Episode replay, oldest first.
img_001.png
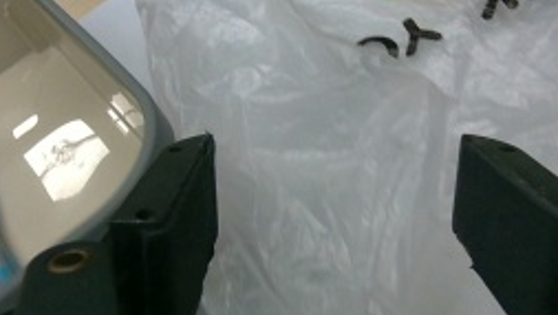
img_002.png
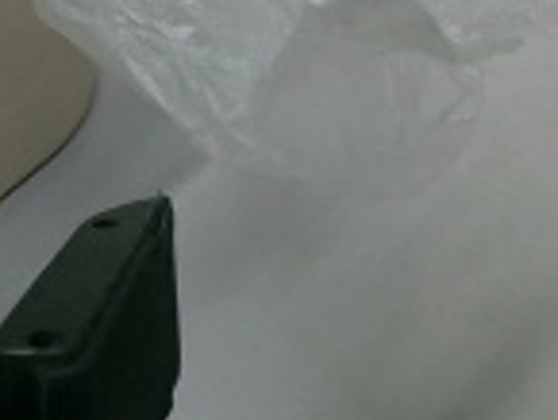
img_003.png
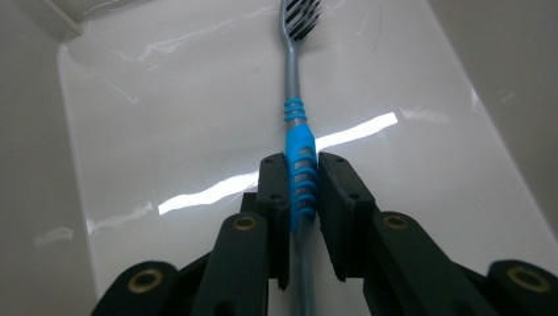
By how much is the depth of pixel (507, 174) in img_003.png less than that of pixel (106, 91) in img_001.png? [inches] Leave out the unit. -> 6.0
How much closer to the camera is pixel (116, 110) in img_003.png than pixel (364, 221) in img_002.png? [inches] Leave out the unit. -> 2.3
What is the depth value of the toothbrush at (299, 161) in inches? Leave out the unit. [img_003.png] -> 3.6
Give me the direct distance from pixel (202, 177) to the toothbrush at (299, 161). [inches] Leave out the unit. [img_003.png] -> 1.9
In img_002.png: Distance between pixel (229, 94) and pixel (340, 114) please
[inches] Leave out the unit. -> 1.1
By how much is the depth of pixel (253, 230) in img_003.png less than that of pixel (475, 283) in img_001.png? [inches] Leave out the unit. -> 5.0
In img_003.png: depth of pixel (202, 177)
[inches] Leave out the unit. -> 4.7
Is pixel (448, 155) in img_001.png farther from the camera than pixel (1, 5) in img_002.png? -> Yes.
